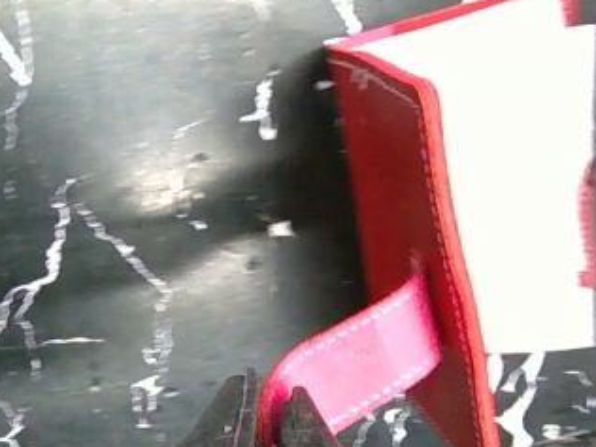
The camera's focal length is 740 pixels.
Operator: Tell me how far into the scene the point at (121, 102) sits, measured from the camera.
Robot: Roughly 7.7 inches.
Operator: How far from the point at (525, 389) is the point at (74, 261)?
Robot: Roughly 6.7 inches.
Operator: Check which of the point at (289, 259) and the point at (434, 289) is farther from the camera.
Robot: The point at (289, 259).
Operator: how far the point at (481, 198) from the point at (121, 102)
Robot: Roughly 4.1 inches.
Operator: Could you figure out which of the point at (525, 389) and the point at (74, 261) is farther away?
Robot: The point at (525, 389).
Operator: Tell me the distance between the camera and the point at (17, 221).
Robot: Roughly 7.5 inches.
